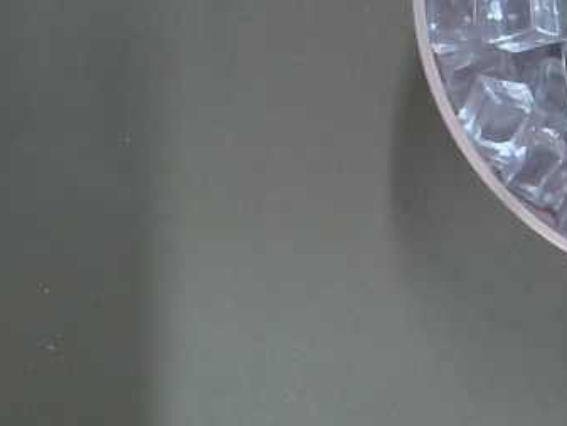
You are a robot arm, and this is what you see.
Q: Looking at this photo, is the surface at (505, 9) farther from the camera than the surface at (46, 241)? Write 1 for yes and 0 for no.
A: 0
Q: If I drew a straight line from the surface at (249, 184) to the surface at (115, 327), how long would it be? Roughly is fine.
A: The real-world distance between the surface at (249, 184) and the surface at (115, 327) is approximately 9 centimeters.
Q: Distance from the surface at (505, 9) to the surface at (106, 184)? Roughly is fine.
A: distance from the surface at (106, 184) to the surface at (505, 9) is roughly 18 centimeters
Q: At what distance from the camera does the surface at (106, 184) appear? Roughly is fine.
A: In this image, the depth of the surface at (106, 184) is roughly 34 centimeters.
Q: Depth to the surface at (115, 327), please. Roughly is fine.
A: Measured from the camera, the surface at (115, 327) is 34 centimeters away.
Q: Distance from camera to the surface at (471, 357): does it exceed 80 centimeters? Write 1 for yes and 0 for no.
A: 0
